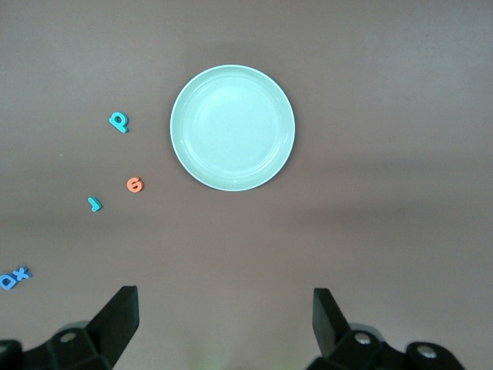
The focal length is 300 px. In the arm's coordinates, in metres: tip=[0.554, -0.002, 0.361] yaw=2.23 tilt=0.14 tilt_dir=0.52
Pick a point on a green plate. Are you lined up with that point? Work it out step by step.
Green plate: pixel (233, 127)
Spot straight below the gripper: (243, 169)
Offset right in the picture ≈ -0.016 m
Offset up in the picture ≈ 0.071 m
Picture right, in the arm's axes = (cos(yaw), sin(yaw)) = (cos(2.23), sin(2.23)) = (-0.612, 0.790)
Picture up, in the arm's axes = (-sin(yaw), cos(yaw)) = (-0.790, -0.612)
Move = offset right × picture right + offset up × picture up = -0.016 × (-0.612, 0.790) + 0.071 × (-0.790, -0.612) = (-0.046, -0.056) m
Target = tip + move = (0.554, -0.002) + (-0.046, -0.056) = (0.508, -0.058) m
Length of the move = √((-0.046)² + (-0.056)²) = 0.072 m
Lined up (within 0.02 m)? 0.072 ≥ 0.02, so no
